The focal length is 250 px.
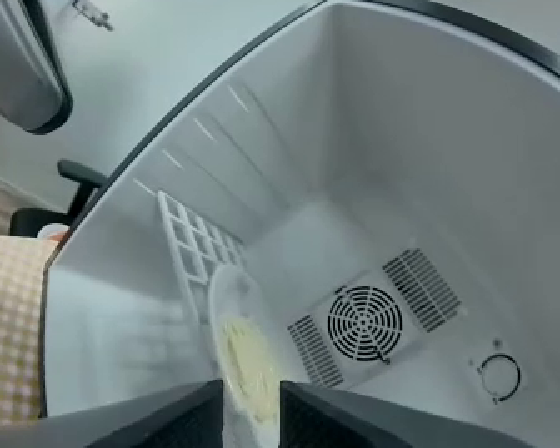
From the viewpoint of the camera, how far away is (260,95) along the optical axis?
8.65 inches

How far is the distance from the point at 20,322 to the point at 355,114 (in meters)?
0.464

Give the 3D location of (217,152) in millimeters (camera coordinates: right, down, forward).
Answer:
(-60, -71, 240)

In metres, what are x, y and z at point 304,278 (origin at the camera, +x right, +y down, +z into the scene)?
(0.031, 0.069, 0.313)

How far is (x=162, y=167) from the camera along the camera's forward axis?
8.81 inches

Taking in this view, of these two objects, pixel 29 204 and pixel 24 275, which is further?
pixel 29 204

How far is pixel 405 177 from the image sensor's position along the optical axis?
0.922ft

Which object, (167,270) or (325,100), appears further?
(167,270)

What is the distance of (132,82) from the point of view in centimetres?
107.5

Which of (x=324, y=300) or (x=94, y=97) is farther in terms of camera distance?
(x=94, y=97)

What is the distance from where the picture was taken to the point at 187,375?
30.0cm

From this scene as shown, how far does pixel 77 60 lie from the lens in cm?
87.7

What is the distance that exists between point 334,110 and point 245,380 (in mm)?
263

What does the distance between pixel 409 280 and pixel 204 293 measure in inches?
8.56

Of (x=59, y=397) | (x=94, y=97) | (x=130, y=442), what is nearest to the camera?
(x=130, y=442)

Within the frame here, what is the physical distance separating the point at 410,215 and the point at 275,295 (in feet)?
0.641

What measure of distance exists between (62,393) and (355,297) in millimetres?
322

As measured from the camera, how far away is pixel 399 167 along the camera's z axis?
0.922 ft

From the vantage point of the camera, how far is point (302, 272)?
0.318 m

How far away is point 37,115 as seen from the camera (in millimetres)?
72

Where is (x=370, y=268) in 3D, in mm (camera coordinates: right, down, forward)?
(107, 50, 285)

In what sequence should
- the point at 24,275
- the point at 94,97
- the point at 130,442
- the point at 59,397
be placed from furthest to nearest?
the point at 94,97
the point at 24,275
the point at 59,397
the point at 130,442

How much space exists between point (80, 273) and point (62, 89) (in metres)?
0.260
